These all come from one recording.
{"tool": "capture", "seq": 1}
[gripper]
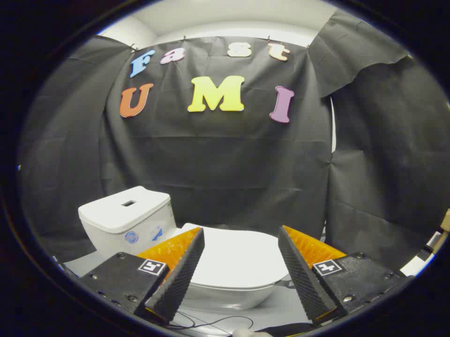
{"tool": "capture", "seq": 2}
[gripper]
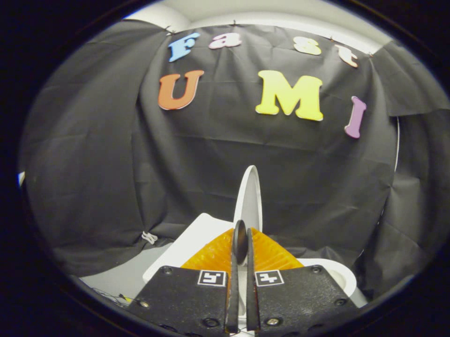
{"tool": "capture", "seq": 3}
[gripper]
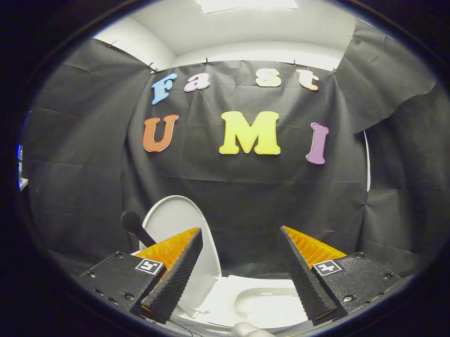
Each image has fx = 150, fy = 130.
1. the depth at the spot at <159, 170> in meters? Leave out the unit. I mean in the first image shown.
1.064
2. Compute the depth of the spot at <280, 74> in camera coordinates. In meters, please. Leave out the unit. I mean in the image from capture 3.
0.909
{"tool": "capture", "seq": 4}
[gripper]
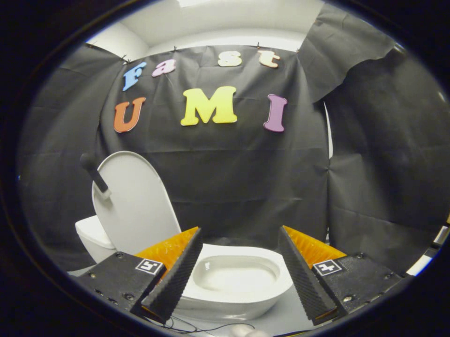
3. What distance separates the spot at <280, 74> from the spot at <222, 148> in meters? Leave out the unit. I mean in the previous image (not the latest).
0.843
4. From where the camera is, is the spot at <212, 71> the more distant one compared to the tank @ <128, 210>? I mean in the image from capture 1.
Yes
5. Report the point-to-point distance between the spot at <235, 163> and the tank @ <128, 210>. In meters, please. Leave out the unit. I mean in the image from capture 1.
0.776
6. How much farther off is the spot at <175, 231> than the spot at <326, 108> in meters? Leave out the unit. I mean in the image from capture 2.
0.480
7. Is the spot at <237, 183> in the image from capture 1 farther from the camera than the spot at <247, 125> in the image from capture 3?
Yes
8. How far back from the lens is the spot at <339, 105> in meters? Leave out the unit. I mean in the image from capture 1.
0.687
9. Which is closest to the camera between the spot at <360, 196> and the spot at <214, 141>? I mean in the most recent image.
spot at <360, 196>
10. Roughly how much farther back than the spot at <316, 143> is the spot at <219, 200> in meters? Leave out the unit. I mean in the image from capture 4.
0.178
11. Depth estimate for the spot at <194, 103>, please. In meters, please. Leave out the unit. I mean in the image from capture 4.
0.944
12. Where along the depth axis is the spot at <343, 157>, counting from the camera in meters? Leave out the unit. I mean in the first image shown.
0.767
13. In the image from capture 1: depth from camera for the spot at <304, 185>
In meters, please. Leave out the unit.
0.968
